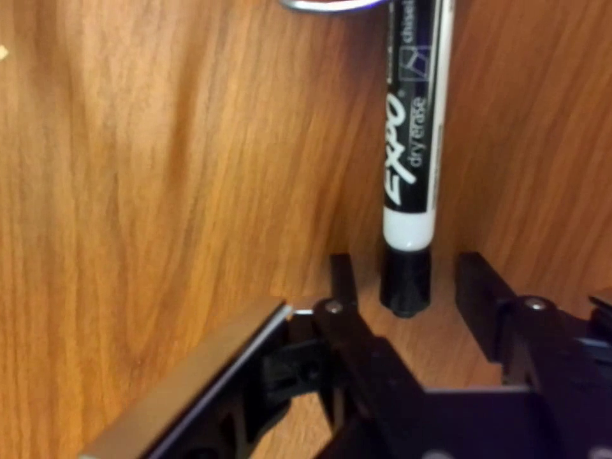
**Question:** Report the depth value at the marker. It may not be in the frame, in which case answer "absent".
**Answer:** Around 13.4 centimetres

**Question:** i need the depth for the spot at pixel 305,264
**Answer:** Around 16.8 centimetres

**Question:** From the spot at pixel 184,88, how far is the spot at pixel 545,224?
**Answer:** Around 12.5 centimetres

